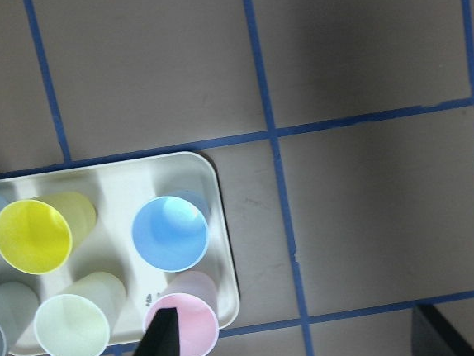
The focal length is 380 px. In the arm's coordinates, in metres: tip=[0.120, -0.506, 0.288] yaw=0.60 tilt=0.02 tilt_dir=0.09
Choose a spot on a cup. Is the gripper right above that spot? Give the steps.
Cup: at (74, 321)
Going straight down, the gripper lands at: (271, 194)
Gap right in the image ≈ -0.213 m
Gap up in the image ≈ -0.120 m
Image right, in the arm's axes = (cos(yaw), sin(yaw)) = (cos(0.60), sin(0.60)) = (0.825, 0.565)
Image up, in the arm's axes = (-sin(yaw), cos(yaw)) = (-0.565, 0.825)
Move = gap right × image right + gap up × image up = -0.213 × (0.825, 0.565) + (-0.120) × (-0.565, 0.825) = (-0.108, -0.219) m
New position = tip + move = (0.120, -0.506) + (-0.108, -0.219) = (0.012, -0.725) m
Length of the move = √((-0.108)² + (-0.219)²) = 0.244 m
Lined up (within 0.02 m)? 0.244 ≥ 0.02, so no
